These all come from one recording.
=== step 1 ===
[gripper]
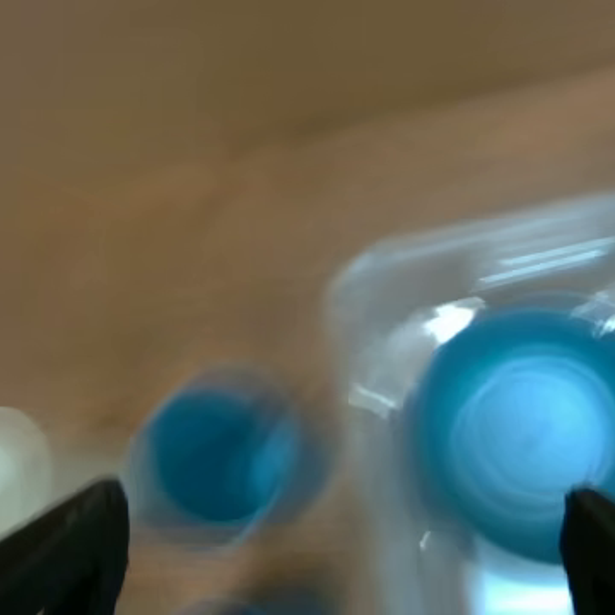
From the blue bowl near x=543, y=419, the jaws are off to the left as seen in the photo.
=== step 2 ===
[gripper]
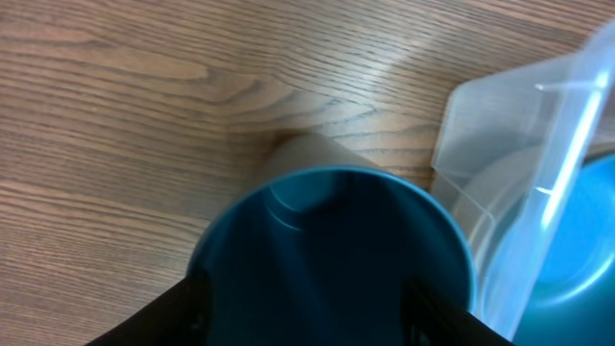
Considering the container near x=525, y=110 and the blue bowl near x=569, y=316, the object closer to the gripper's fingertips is the container.
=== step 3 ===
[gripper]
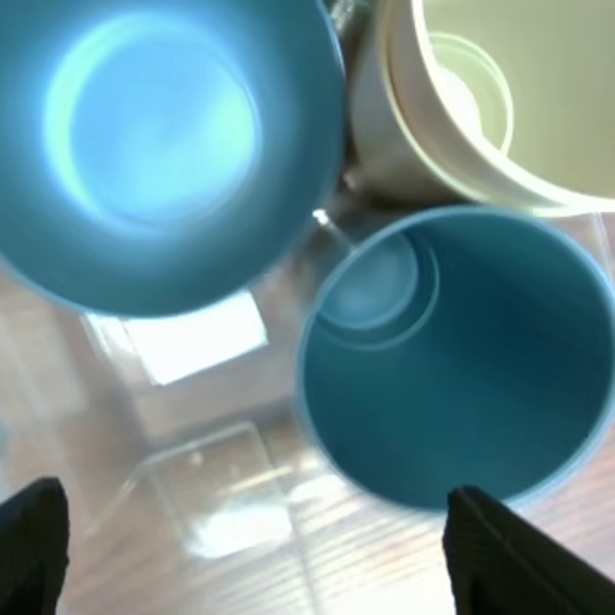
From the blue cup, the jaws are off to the right as seen in the photo.
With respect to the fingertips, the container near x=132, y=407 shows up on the left side of the frame.
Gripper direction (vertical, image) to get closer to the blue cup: up.
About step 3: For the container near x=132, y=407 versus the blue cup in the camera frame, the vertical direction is down.
